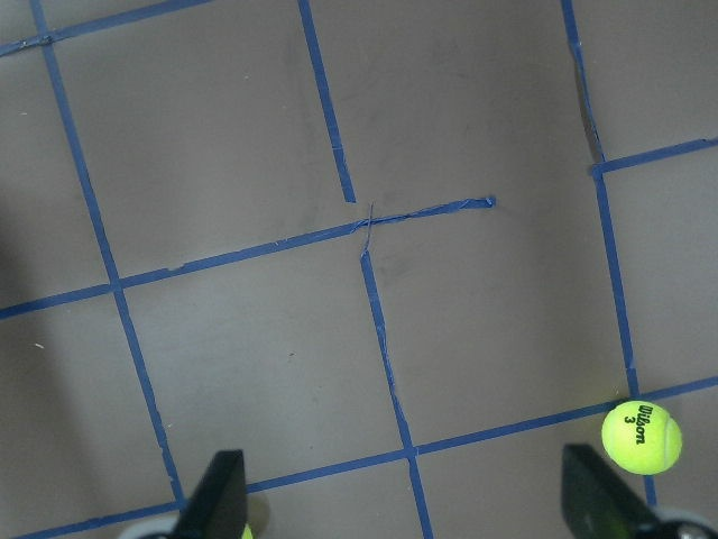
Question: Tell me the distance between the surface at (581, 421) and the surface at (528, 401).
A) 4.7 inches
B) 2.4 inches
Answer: B) 2.4 inches

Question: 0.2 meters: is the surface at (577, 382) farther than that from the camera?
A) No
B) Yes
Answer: B) Yes

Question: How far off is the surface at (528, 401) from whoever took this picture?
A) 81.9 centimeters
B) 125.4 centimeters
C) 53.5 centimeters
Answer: C) 53.5 centimeters

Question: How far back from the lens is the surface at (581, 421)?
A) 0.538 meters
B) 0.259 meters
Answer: A) 0.538 meters

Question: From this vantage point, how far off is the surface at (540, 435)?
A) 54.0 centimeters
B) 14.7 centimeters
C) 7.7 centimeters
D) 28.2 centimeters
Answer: A) 54.0 centimeters

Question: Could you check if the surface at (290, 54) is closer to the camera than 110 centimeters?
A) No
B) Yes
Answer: B) Yes

